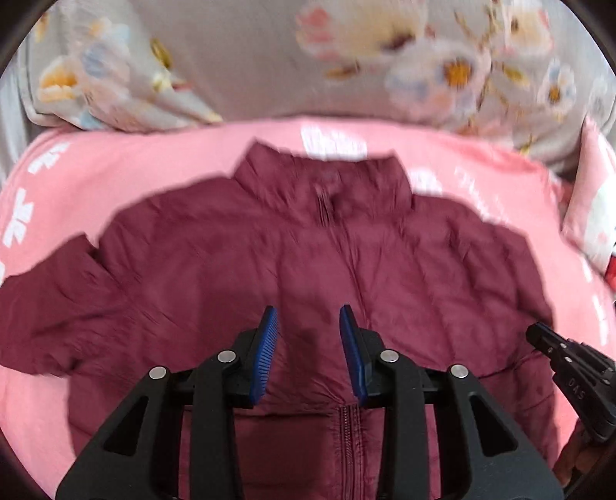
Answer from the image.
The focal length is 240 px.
**Question:** the spot at (x=282, y=325) further than 14 inches from cam
**Answer:** no

**Question:** How far is the spot at (x=311, y=327) away from the spot at (x=134, y=174)?
**Answer:** about 13.4 inches

**Question:** Depth estimate for the spot at (x=466, y=299), please.
**Answer:** about 7.1 inches

